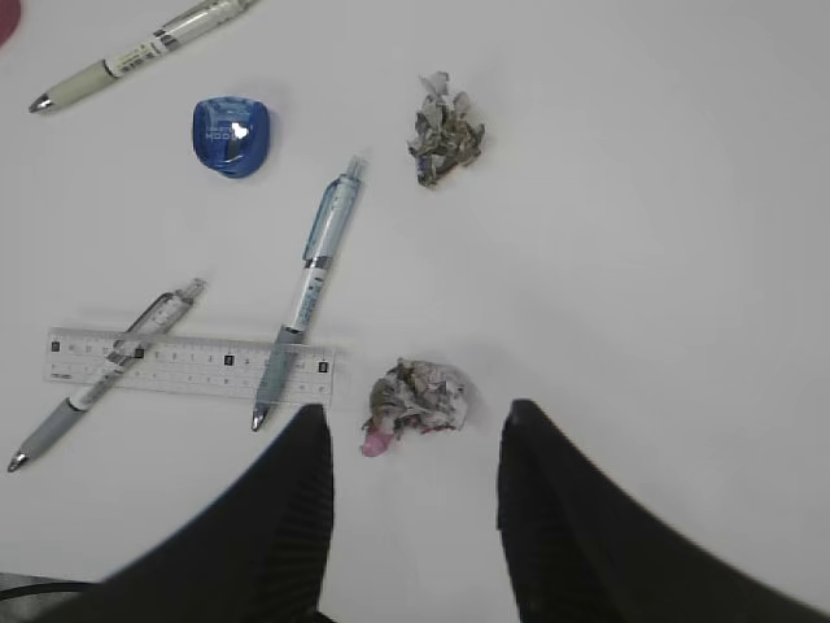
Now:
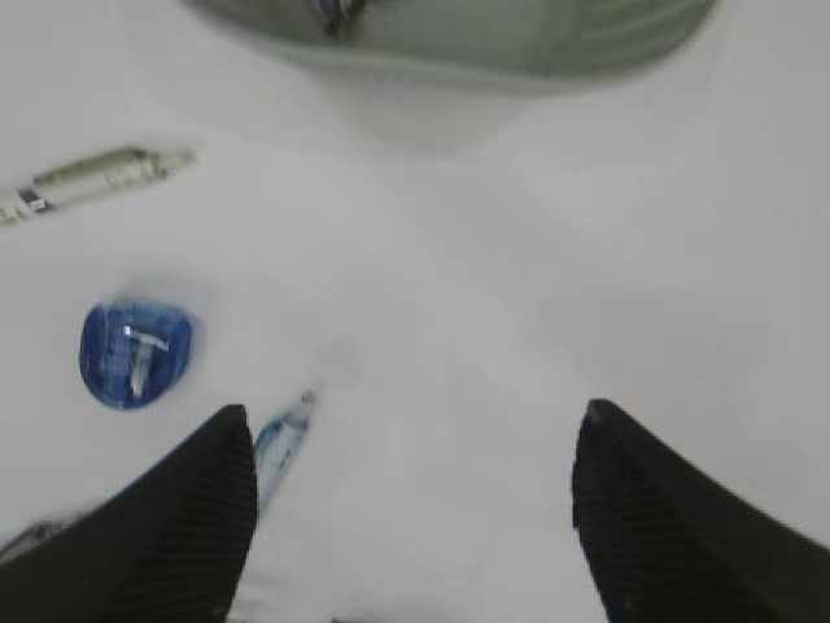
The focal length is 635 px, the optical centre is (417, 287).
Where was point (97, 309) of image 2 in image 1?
[204, 100]
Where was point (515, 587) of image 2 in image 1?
[556, 308]
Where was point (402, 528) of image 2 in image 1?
[448, 264]
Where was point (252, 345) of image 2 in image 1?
[315, 126]
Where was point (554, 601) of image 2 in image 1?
[596, 319]
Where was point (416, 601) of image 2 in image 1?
[469, 331]
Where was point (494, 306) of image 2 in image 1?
[501, 61]
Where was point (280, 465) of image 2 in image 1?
[341, 209]
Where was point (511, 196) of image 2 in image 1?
out of view
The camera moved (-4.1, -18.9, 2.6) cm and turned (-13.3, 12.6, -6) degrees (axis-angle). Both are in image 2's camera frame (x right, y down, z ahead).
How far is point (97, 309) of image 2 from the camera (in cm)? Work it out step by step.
Match in image 1: (204, 100)
Lens distortion: small
Corrected for the turn = (204, 100) rotated by (13.3, -12.6, 6) degrees = (31, -145)
Parallax in y = -145 - 309 = -454 px
Pixels from centre = -145 - 287 = -432 px
Depth = (focal length × move down - pixels from centre × move ahead) / parallax = (635 × (-18.9) - (-432) × 2.6) / (-454) = (-12001.5 - (-1123.2)) / (-454) = -10878.3 / (-454) = 24.0 cm
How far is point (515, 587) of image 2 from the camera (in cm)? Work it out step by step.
Match in image 1: (556, 308)
Lens distortion: small
Corrected for the turn = (556, 308) rotated by (13.3, -12.6, 6) degrees = (420, 167)
Parallax in y = 167 - 587 = -420 px
Pixels from centre = 167 - 287 = -120 px
Depth = (focal length × move down - pixels from centre × move ahead) / parallax = (635 × (-18.9) - (-120) × 2.6) / (-420) = (-12001.5 - (-312)) / (-420) = -11689.5 / (-420) = 27.8 cm
